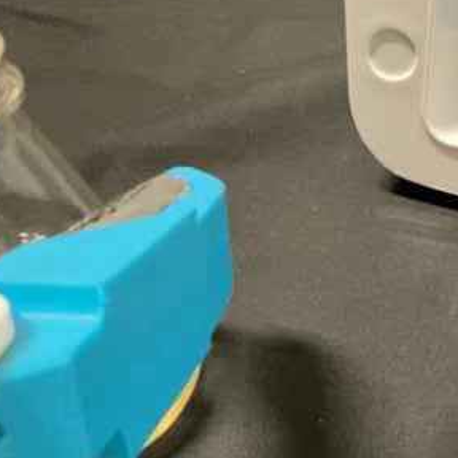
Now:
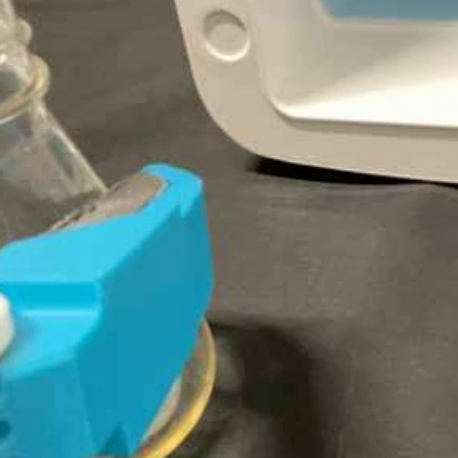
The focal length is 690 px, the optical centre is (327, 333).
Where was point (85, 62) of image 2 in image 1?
[223, 51]
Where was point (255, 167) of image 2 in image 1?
[393, 188]
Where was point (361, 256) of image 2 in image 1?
out of view
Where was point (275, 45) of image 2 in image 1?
[440, 68]
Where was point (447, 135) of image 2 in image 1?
out of view
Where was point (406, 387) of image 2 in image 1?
out of view
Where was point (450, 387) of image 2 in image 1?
out of view
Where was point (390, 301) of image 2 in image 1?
out of view
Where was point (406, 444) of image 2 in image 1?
out of view
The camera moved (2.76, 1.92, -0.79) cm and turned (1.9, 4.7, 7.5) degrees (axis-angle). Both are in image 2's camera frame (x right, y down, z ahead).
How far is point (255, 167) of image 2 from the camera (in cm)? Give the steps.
Match in image 1: (393, 188)
Lens distortion: small
Without the rotation = (393, 188) rotated by (-1.9, -4.7, -7.5) degrees = (318, 209)
Parallax in x = 318 − 255 = 63 px
Pixels from centre = 318 − 327 = -9 px
Depth = (focal length × move right − pixels from centre × move ahead) / parallax = (690 × 2.76 − (-9) × (-0.79)) / 63 = (1904.4 − 7.11) / 63 = 1897.29 / 63 = 30.1 cm
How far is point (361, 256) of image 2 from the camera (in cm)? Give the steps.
Match in image 1: out of view, so can't triangulate
Depth ≈ 26.0 cm
